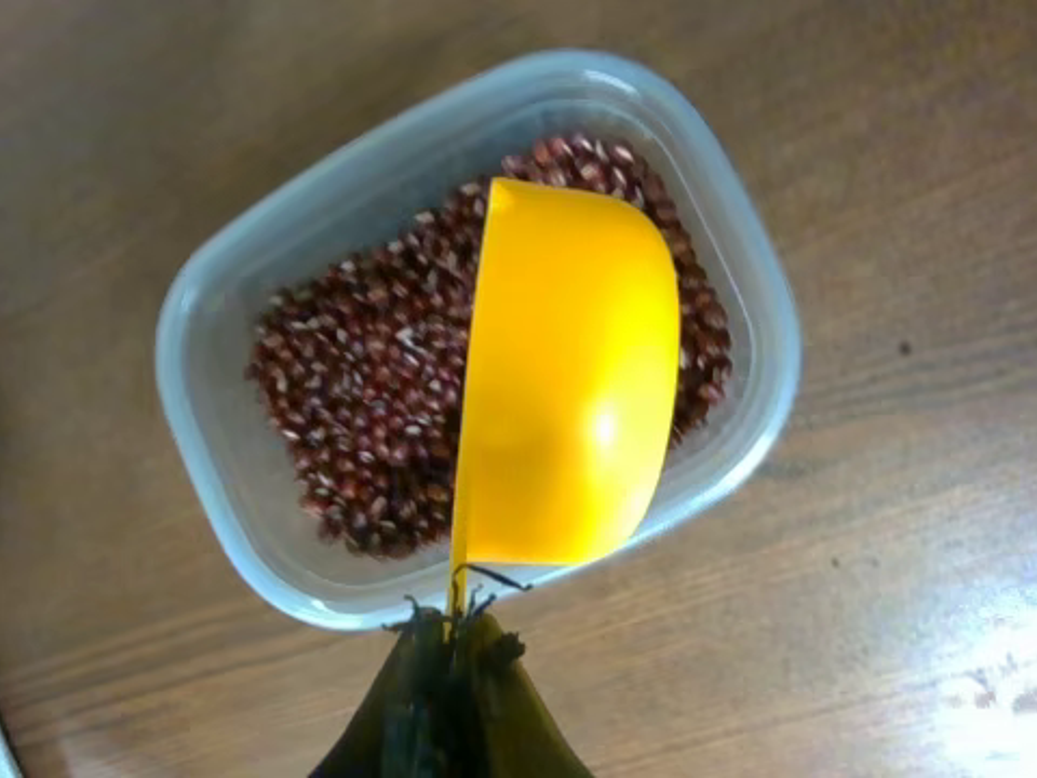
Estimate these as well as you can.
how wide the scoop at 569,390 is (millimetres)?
Roughly 35 millimetres
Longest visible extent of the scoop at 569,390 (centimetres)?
Roughly 6.5 centimetres
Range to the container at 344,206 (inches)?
Roughly 7.4 inches
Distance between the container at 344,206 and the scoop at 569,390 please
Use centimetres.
Roughly 10.4 centimetres
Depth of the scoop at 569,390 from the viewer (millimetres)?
Roughly 112 millimetres
